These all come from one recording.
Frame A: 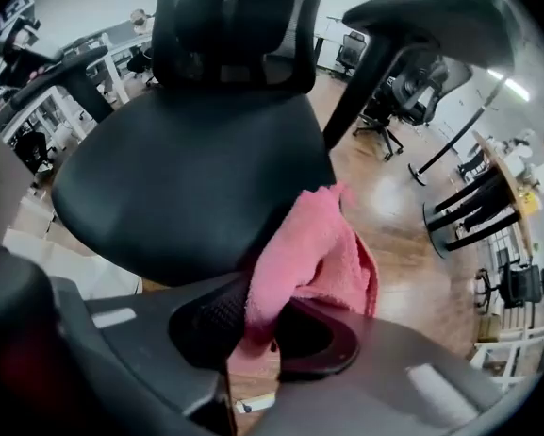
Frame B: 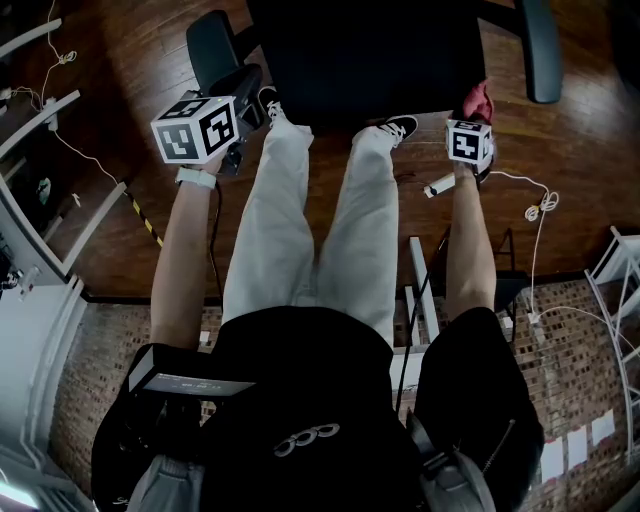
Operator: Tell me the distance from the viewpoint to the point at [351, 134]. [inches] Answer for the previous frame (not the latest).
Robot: 42.5
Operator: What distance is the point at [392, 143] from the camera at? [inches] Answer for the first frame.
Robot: 46.3
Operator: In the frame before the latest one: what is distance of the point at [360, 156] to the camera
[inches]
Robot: 40.4
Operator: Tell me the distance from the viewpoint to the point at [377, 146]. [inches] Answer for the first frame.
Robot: 44.0
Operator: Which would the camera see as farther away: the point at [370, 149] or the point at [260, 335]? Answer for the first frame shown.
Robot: point at [370, 149]
